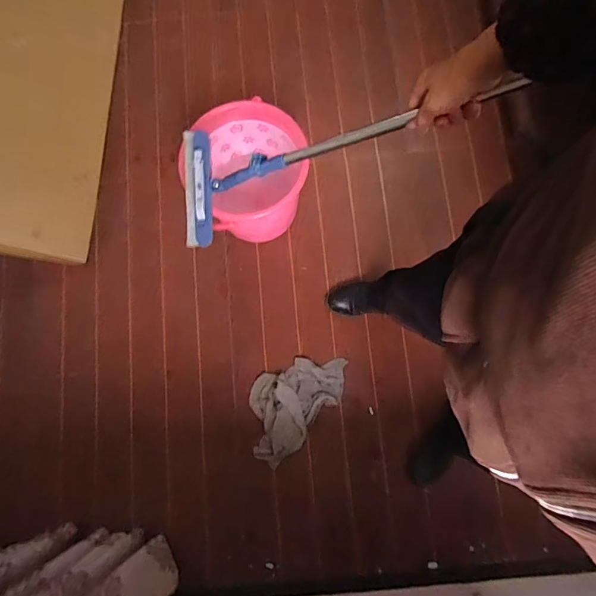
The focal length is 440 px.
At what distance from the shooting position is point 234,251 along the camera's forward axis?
1328 millimetres

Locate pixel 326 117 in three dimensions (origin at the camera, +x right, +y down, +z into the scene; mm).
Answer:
(105, -659, 1591)

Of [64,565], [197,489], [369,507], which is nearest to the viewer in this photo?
[64,565]

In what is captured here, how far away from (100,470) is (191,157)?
1.08 m

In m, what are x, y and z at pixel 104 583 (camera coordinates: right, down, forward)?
(-0.387, 0.572, 0.875)

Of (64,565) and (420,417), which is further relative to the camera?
(420,417)

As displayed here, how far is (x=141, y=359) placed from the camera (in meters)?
1.35

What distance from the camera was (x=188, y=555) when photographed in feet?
3.86

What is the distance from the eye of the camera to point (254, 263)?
1.35 metres

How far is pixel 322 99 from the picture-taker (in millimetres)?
1568

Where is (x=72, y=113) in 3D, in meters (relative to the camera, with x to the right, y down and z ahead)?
(-0.721, -0.590, 1.394)

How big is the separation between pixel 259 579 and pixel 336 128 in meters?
1.45

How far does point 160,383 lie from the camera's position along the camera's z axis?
136.3cm

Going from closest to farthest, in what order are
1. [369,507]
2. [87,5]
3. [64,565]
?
[64,565], [369,507], [87,5]

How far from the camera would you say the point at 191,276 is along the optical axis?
1.45 metres

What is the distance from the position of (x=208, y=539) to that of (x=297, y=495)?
28.7 centimetres

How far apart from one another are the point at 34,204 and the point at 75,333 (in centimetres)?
47.2

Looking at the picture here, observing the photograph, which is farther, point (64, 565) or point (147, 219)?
point (147, 219)

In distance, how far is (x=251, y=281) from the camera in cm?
136.4

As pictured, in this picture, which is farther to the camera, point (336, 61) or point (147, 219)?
point (336, 61)

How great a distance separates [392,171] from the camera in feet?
4.21

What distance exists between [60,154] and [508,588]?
1.67m

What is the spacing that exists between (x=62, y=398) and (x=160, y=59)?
1214 millimetres
